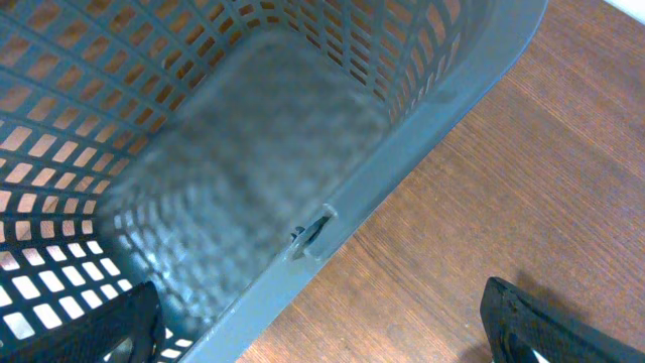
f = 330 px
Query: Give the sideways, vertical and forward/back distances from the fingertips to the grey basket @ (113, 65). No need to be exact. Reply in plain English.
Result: 0.20 m to the left, 0.04 m up and 0.25 m forward from the fingertips.
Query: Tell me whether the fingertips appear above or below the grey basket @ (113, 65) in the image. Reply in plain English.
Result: In the image, the fingertips are below the grey basket @ (113, 65).
